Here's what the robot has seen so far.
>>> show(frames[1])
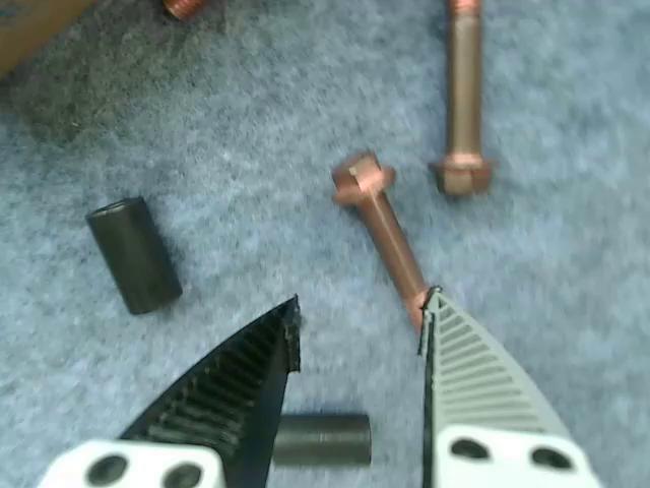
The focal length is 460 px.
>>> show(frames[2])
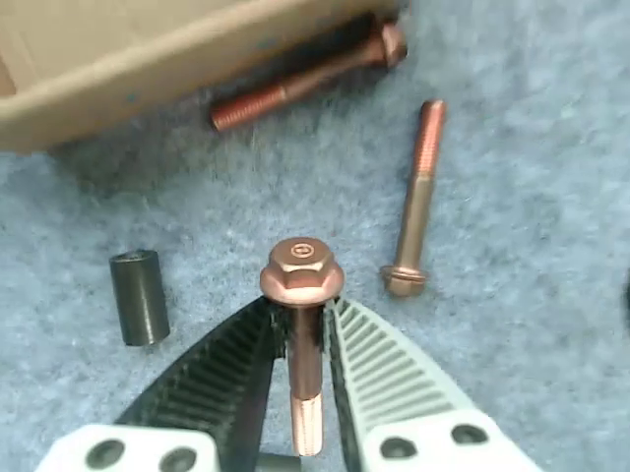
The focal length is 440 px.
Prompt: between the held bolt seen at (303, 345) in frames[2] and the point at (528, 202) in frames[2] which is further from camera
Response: the point at (528, 202) in frames[2]

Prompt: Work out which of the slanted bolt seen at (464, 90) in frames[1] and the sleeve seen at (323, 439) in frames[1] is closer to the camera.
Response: the slanted bolt

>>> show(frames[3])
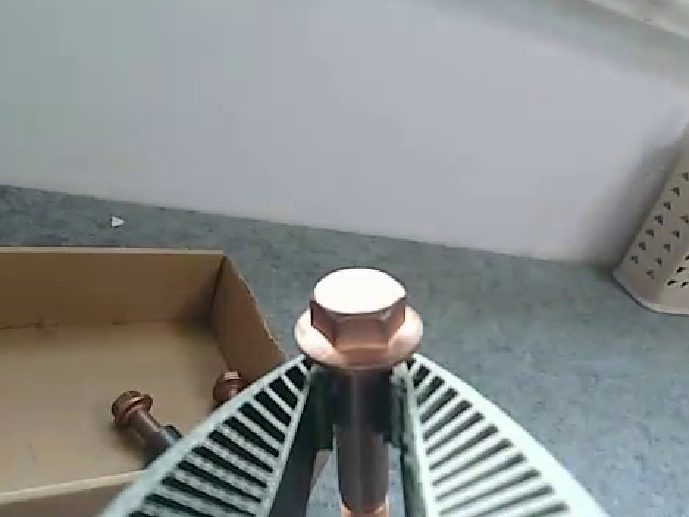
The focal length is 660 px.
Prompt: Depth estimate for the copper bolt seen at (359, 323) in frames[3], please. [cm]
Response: 11.0 cm

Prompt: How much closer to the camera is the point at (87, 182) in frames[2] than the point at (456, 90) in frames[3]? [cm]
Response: 34.2 cm

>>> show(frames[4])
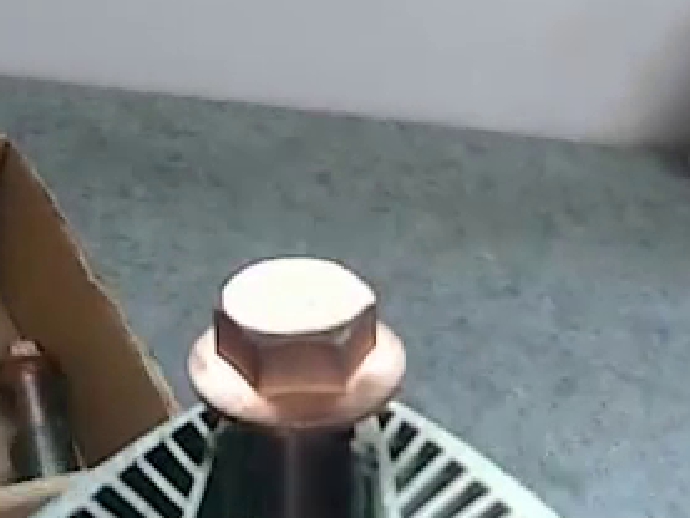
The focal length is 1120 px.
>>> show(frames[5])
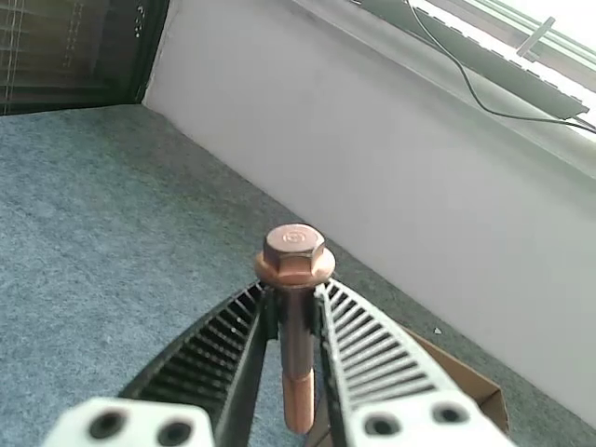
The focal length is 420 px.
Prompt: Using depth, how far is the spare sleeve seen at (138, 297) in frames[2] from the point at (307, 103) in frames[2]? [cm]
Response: 9.8 cm

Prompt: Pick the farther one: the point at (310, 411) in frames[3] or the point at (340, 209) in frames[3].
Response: the point at (340, 209) in frames[3]

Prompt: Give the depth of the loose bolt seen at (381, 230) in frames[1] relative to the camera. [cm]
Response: 14.1 cm

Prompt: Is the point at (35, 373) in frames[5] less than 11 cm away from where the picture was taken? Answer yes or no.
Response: no

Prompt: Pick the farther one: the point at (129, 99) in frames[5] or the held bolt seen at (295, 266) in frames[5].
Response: the point at (129, 99) in frames[5]

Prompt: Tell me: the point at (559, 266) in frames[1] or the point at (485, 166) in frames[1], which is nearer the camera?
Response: the point at (485, 166) in frames[1]

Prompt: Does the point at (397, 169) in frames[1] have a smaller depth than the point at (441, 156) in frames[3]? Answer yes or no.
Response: yes

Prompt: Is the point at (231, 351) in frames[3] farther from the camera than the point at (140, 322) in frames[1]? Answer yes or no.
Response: yes

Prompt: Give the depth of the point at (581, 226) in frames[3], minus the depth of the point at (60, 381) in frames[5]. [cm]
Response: 35.6 cm

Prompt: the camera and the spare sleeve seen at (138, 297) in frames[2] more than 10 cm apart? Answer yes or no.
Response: yes

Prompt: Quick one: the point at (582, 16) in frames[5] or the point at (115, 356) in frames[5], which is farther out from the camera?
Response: the point at (582, 16) in frames[5]

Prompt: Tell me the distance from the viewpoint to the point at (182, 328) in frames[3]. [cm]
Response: 39.6 cm

